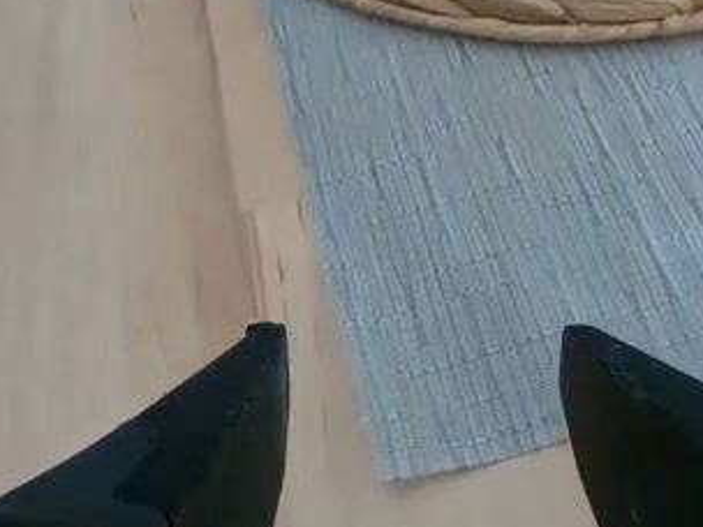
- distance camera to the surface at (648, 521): 83 millimeters.
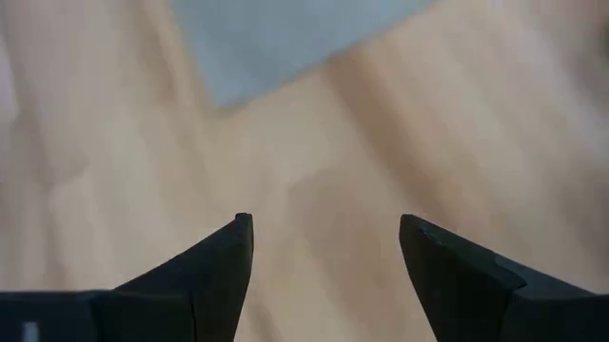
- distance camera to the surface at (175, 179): 233 millimeters.
